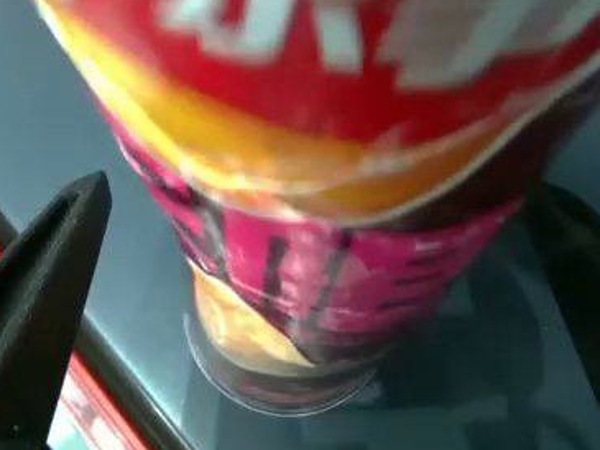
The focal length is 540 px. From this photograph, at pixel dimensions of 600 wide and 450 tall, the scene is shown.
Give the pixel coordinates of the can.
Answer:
(318,242)

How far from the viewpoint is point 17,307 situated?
84mm

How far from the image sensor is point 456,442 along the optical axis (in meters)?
0.18

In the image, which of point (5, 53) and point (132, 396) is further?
point (5, 53)

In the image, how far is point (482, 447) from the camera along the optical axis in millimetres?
181

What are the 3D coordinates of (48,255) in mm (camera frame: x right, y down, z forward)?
(-43, 5, 91)

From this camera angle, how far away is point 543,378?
191mm

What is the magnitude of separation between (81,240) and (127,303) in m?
0.10

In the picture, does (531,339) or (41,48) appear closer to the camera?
(531,339)

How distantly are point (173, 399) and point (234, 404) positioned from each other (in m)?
0.02

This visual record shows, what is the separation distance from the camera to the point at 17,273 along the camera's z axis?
3.52 inches

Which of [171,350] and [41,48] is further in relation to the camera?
[41,48]

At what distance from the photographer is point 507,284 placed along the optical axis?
0.666 feet

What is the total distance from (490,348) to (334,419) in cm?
6.0

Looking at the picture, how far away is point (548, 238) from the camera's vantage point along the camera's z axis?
110 millimetres

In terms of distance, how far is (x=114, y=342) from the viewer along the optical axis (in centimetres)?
19.2

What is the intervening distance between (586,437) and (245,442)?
0.11 m

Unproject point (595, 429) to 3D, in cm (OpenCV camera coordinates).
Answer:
(9.8, 6.8, 18.5)
